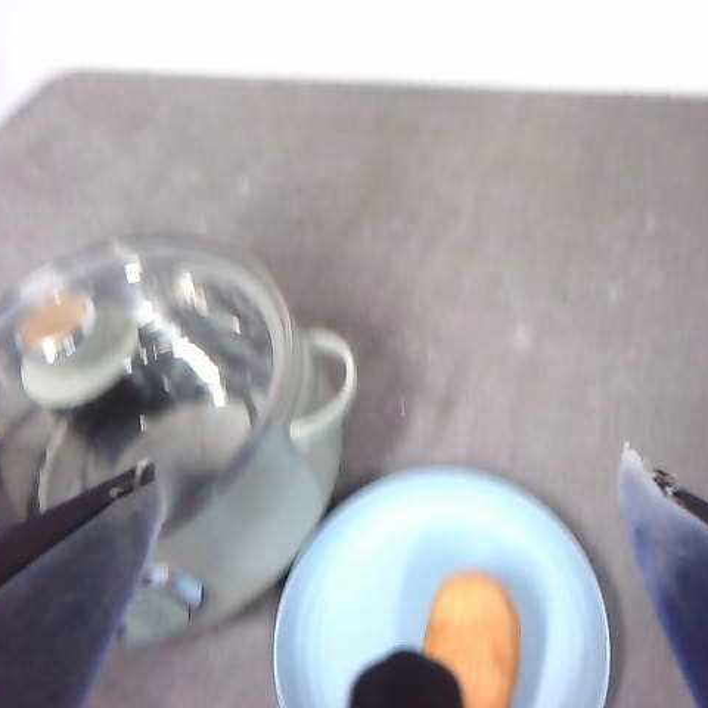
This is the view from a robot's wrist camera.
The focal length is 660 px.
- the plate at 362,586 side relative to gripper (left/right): left
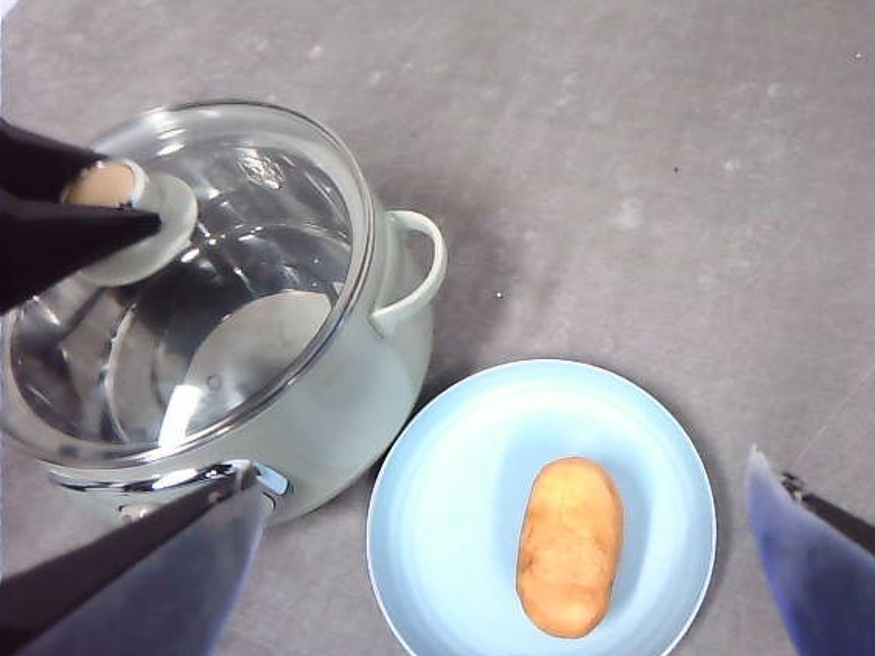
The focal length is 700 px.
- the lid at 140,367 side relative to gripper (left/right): left
